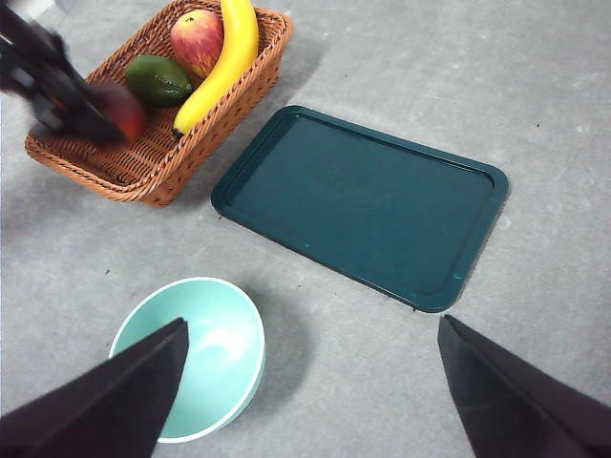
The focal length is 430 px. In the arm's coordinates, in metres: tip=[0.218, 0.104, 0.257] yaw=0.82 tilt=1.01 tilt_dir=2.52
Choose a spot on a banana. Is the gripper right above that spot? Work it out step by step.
Banana: at (218, 67)
Where the gripper would land: below the picture
Offset right in the picture ≈ -0.140 m
Offset up in the picture ≈ 0.381 m
Picture right, in the arm's axes = (cos(yaw), sin(yaw)) = (cos(0.82), sin(0.82)) = (0.682, 0.731)
Picture up, in the arm's axes = (-sin(yaw), cos(yaw)) = (-0.731, 0.682)
Move = offset right × picture right + offset up × picture up = -0.140 × (0.682, 0.731) + 0.381 × (-0.731, 0.682) = (-0.374, 0.158) m
New position = tip + move = (0.218, 0.104) + (-0.374, 0.158) = (-0.156, 0.262) m
Length of the move = √((-0.374)² + 0.158²) = 0.406 m
Lined up (within 0.02 m)? 0.406 ≥ 0.02, so no
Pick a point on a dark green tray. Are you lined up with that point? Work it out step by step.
Dark green tray: at (362, 204)
Where the gripper would land: below the picture
Offset right in the picture ≈ 0.005 m
Offset up in the picture ≈ 0.218 m
Picture right, in the arm's axes = (cos(yaw), sin(yaw)) = (cos(0.82), sin(0.82)) = (0.682, 0.731)
Picture up, in the arm's axes = (-sin(yaw), cos(yaw)) = (-0.731, 0.682)
Move = offset right × picture right + offset up × picture up = 0.005 × (0.682, 0.731) + 0.218 × (-0.731, 0.682) = (-0.156, 0.152) m
New position = tip + move = (0.218, 0.104) + (-0.156, 0.152) = (0.062, 0.256) m
Length of the move = √((-0.156)² + 0.152²) = 0.218 m
Lined up (within 0.02 m)? 0.218 ≥ 0.02, so no
